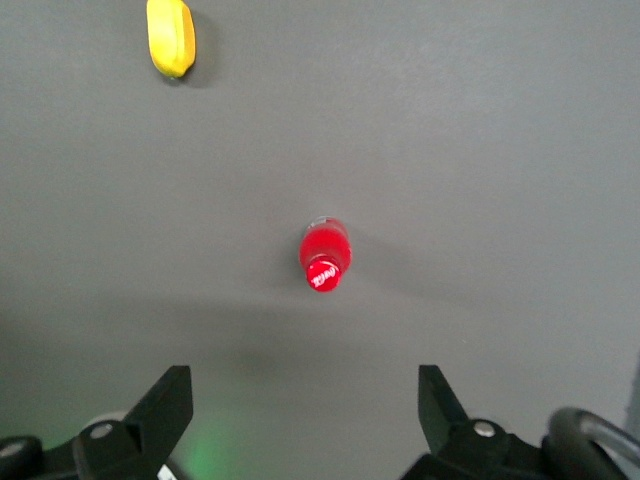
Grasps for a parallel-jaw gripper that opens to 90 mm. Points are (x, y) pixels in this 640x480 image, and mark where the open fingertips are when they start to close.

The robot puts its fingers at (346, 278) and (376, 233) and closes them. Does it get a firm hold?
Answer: No

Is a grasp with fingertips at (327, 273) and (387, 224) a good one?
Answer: No

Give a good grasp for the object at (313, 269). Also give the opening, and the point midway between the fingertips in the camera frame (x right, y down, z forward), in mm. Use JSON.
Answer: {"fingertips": [[291, 259], [352, 256]], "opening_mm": 53, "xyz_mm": [-2, 15, 332]}

